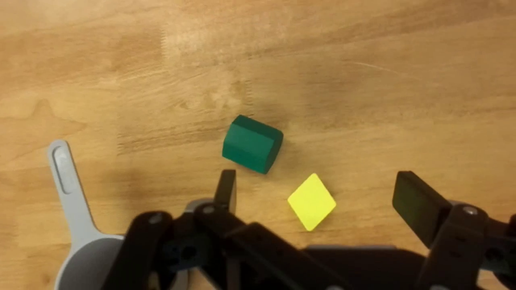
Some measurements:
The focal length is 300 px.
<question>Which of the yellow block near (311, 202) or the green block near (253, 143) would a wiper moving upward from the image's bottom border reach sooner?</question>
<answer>The yellow block.</answer>
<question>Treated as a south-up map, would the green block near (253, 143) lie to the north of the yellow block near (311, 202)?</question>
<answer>No.</answer>
